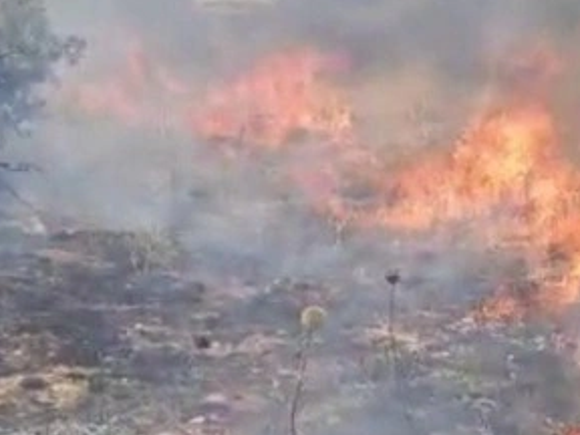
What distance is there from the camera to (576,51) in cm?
1666

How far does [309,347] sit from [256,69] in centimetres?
1121

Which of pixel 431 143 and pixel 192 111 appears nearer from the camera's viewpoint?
pixel 431 143

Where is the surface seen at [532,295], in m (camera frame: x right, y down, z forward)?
(1.93, 0.61, 9.85)

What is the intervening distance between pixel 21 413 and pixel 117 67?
41.8 ft

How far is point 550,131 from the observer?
44.9ft

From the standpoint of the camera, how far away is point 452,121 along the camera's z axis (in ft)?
53.9

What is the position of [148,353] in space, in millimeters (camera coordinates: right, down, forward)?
(-949, 919, 8608)

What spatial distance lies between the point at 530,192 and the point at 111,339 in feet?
17.0

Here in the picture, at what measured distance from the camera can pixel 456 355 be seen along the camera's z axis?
8.45 metres

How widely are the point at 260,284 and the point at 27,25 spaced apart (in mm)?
4101

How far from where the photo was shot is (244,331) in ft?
29.7

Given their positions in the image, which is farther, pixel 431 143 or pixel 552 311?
pixel 431 143

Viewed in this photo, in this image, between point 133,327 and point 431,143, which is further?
point 431,143

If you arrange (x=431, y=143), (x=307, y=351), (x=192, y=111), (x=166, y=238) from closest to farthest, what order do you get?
(x=307, y=351)
(x=166, y=238)
(x=431, y=143)
(x=192, y=111)

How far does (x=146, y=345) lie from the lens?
28.8 ft

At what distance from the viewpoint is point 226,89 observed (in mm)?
18719

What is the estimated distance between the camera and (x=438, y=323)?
9.22 m

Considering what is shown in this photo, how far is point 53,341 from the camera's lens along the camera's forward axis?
349 inches

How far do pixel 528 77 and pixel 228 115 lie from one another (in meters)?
4.10

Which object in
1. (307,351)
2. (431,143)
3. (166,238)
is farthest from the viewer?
(431,143)

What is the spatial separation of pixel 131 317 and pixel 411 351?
2216mm

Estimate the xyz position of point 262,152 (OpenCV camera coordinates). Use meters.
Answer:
(-0.32, -0.80, 15.62)
